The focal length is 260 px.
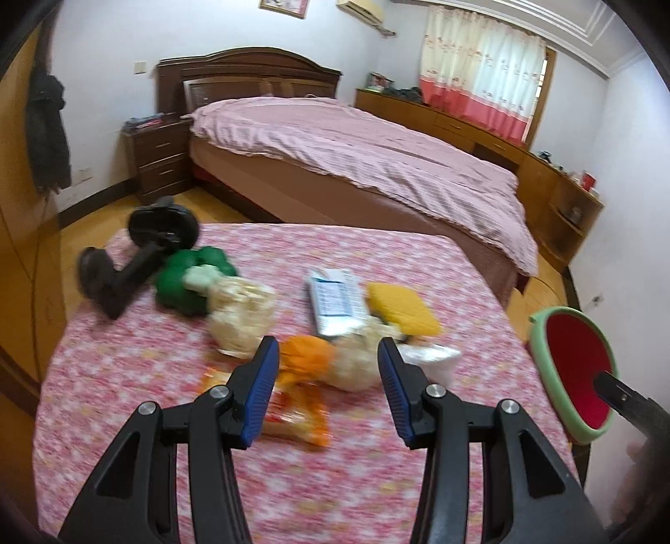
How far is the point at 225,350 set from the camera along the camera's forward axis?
18.7 cm

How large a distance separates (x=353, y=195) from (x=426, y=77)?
9.398 feet

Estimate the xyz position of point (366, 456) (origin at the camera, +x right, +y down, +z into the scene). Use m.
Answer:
(0.025, 0.140, 0.159)

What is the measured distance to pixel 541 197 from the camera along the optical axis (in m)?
1.984

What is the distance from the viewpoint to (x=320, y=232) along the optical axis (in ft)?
1.209

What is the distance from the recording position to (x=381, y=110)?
281.5 cm

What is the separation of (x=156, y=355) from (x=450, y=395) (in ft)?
0.760

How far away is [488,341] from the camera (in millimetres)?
264

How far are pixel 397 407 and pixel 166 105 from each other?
2.116 meters

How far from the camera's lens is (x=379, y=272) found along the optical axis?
32.9cm

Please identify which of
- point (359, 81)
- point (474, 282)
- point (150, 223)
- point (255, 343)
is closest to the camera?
point (255, 343)

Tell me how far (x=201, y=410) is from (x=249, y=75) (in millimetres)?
2399

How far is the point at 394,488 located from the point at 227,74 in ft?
7.715

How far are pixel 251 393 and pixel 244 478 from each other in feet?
0.410

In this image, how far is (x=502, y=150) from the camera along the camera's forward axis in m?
2.213

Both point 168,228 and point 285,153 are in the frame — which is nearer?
point 168,228

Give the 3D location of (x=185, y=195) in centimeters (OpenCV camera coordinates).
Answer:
(-99.8, -51.9, 146.9)

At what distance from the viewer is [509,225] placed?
699 millimetres

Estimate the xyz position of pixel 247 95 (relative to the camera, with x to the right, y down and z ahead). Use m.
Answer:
(-0.709, -1.456, 1.671)

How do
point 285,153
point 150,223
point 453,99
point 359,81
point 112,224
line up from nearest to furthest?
point 150,223, point 285,153, point 112,224, point 453,99, point 359,81

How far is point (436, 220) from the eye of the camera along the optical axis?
0.762 metres

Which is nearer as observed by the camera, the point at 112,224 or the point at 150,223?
the point at 150,223
